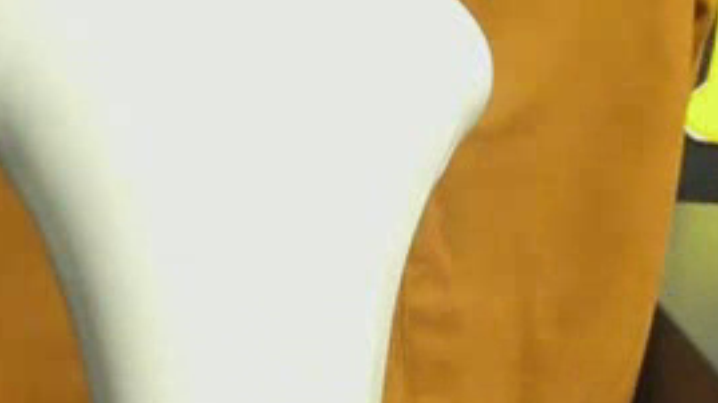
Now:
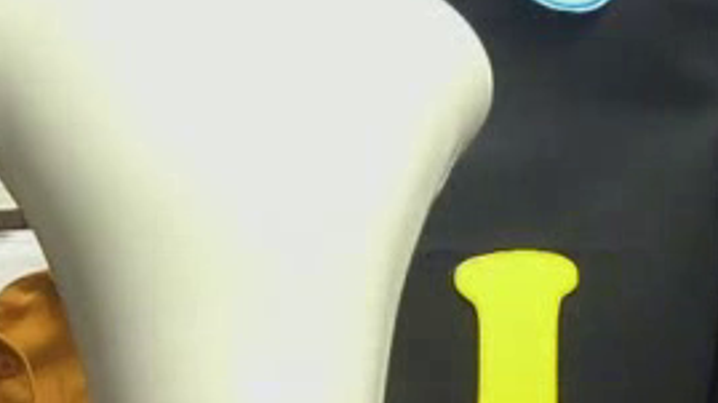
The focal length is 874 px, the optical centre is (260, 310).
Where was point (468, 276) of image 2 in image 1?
out of view
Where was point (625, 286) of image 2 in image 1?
out of view
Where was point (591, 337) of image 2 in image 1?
out of view
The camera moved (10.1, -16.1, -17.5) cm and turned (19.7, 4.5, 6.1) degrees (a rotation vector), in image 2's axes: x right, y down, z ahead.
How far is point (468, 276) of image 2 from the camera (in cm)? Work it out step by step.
In image 1: out of view, so can't triangulate
Estimated depth ≈ 95.8 cm
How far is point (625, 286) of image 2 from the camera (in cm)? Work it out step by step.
In image 1: out of view, so can't triangulate
Estimated depth ≈ 101.1 cm
